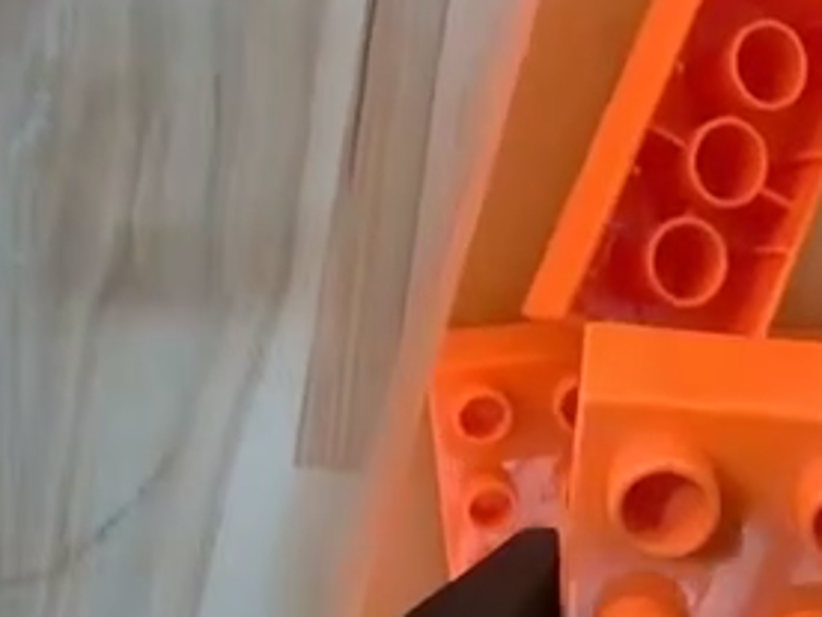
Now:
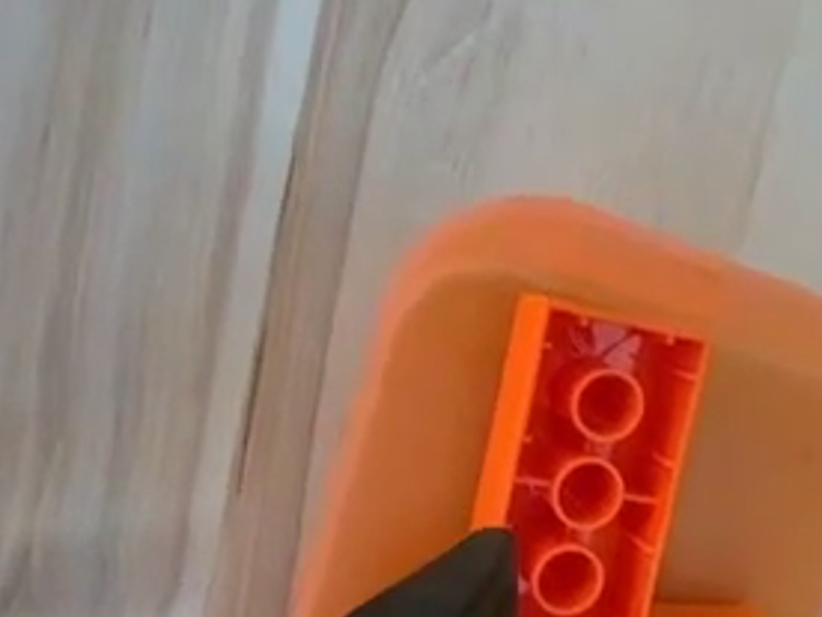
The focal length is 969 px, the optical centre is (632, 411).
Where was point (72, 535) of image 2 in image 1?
[176, 217]
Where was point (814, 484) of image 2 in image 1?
out of view
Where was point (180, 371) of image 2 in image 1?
[283, 30]
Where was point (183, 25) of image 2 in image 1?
out of view
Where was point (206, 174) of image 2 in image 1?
out of view
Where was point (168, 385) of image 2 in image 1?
[271, 47]
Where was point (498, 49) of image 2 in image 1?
out of view
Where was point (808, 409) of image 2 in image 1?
out of view
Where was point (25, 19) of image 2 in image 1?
out of view
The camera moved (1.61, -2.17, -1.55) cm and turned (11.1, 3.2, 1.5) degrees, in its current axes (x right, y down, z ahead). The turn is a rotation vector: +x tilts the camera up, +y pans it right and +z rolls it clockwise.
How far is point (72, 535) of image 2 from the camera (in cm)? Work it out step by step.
In image 1: (176, 217)
Lens distortion: small
With the camera's turn undone = (176, 217) rotated by (-11.1, -3.2, -1.5) degrees = (115, 417)
Shift in y = 417 - 535 = -118 px
Pixels from centre = 417 - 411 = 6 px
Depth = (focal length * move down - pixels from centre * move ahead) / shift = (969 * (-2.17) - 6 * (-1.55)) / (-118) = (-2102.73 - (-9.3)) / (-118) = -2093.43 / (-118) = 17.7 cm
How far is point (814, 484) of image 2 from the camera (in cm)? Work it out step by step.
In image 1: out of view, so can't triangulate
Depth: about 21.9 cm
